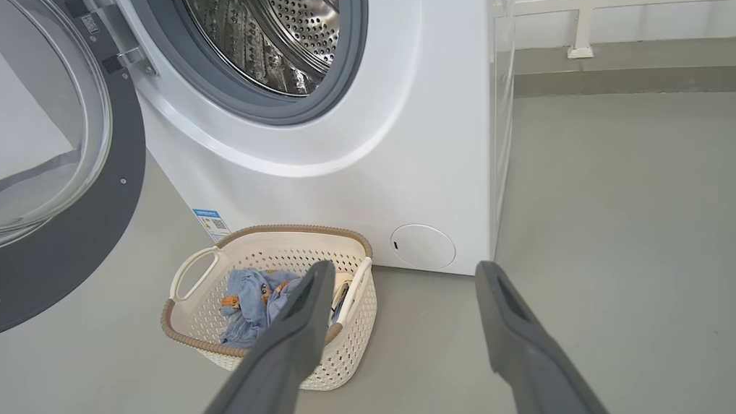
> How far is the grey kerb located at (x=655, y=81) away from the pale wall located at (x=727, y=27)? In millimeters, please. Number only.
306
> Estimate how far pixel (x=351, y=269) lies from pixel (x=443, y=199) in the physical scene. In millimeters, please. Number only.
192
> How far does pixel (x=351, y=269) lie from the point of view of this shot? In millimeters, please. Number only.
568
> Estimate how far from the lens the grey kerb located at (x=655, y=81) is. In millimeters, please. Number only.
887
> I need to know if pixel (x=561, y=217) is closer than 380 millimeters to the camera. Write 1 for yes and 0 for no.
0
